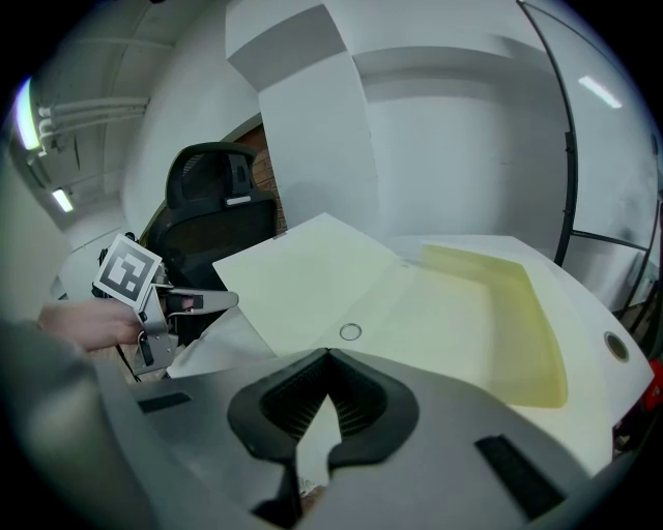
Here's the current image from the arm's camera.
Question: Checking: how far is pixel <282, 127> from my camera right now?
Answer: It's about 18.3 inches away.

Question: How do pixel <234, 280> and pixel <290, 204> compare, which is closer to the camera?
Answer: Pixel <234, 280>, by the look of it.

Question: Determine whether pixel <241, 295> or pixel <387, 333> is closer to the camera.
Answer: Pretty sure it's pixel <387, 333>.

Question: If I'm looking through this camera, how far away is pixel <363, 223>?
Answer: The camera is 21.7 inches from pixel <363, 223>.

